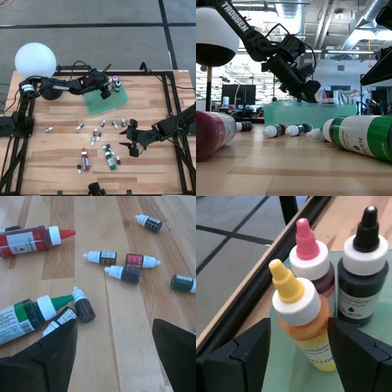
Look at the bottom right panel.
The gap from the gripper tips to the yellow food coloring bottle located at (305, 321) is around 10 mm.
